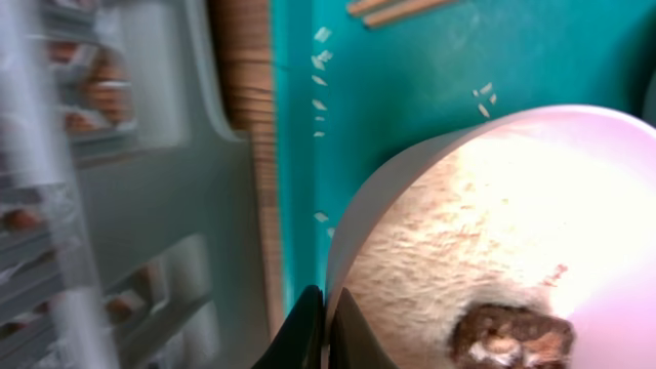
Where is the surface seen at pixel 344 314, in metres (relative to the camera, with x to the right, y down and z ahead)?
(0.004, 0.029, 0.075)

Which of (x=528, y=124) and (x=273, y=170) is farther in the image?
(x=273, y=170)

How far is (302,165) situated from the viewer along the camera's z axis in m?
0.165

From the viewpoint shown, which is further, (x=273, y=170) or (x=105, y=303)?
(x=273, y=170)

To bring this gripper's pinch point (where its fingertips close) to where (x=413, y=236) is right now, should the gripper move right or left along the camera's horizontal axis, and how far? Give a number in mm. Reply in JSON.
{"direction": "right", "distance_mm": 34}

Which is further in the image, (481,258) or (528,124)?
(481,258)

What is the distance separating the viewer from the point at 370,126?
0.525 feet

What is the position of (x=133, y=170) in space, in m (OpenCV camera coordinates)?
(-0.058, -0.004, 0.101)

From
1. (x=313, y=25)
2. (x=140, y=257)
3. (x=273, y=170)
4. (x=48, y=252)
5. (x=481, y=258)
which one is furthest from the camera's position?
(x=273, y=170)

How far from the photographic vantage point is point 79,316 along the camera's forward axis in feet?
0.292

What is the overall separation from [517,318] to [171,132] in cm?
14.8

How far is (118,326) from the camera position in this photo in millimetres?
95

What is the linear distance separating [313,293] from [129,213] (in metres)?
0.060

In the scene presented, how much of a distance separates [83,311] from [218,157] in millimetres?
75

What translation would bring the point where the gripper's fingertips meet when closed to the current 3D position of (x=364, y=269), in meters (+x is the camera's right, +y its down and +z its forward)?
(0.015, -0.003, 0.030)

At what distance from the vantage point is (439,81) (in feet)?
0.492

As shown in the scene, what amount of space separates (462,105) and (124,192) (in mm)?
138

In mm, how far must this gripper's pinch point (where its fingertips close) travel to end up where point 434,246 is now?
54

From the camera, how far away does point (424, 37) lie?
0.146 metres

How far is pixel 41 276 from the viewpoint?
83mm

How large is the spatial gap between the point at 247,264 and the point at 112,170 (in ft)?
0.302

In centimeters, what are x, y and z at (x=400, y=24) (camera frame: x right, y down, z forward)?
(3.3, -7.0, 14.6)

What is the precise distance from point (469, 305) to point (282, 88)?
122mm

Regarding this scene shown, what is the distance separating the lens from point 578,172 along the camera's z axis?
11.0cm

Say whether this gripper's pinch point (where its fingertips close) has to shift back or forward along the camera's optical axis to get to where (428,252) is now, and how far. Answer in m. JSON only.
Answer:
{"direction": "forward", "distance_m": 0.033}

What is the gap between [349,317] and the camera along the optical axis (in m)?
0.073

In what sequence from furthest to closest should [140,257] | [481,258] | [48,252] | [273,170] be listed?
1. [273,170]
2. [481,258]
3. [140,257]
4. [48,252]
